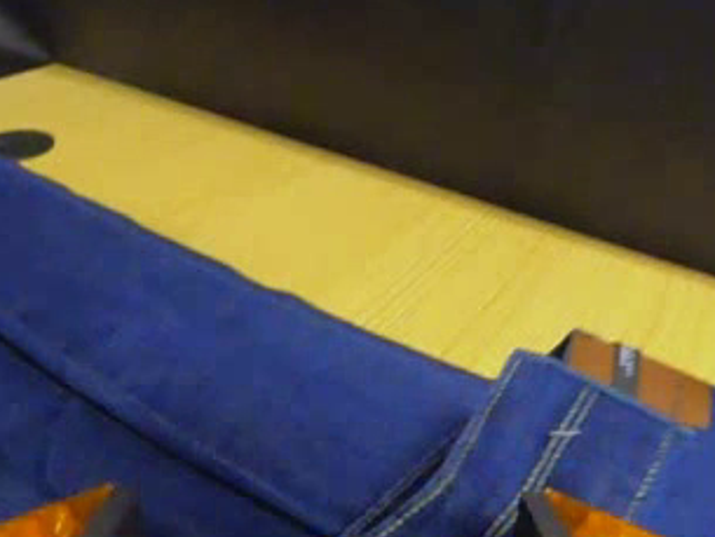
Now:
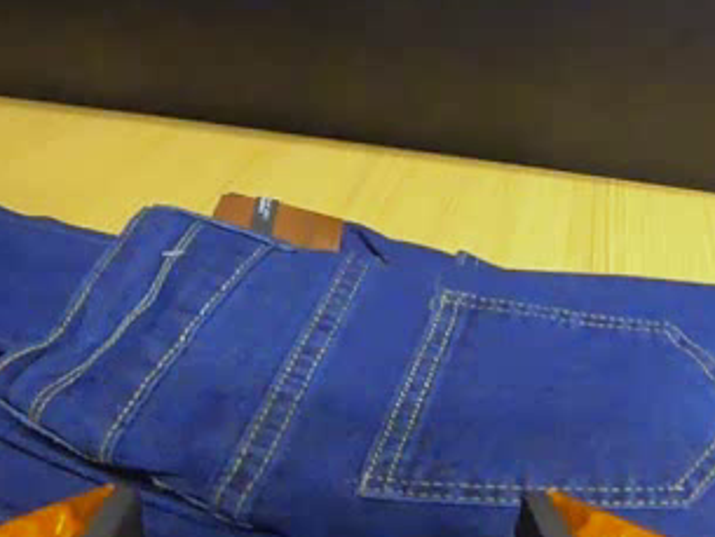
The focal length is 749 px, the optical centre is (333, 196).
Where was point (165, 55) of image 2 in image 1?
[456, 113]
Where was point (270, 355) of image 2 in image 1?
out of view
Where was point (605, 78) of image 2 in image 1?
out of view
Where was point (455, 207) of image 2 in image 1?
out of view
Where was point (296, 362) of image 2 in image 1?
out of view
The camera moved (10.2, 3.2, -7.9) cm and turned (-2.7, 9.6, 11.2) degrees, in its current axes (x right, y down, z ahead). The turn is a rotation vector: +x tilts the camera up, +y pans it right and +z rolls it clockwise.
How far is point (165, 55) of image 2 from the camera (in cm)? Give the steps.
Match in image 1: (456, 113)
Lens distortion: too large to triangulate
Estimated depth ≈ 50.0 cm
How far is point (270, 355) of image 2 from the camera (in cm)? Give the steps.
Match in image 1: out of view, so can't triangulate
Estimated depth ≈ 28.1 cm
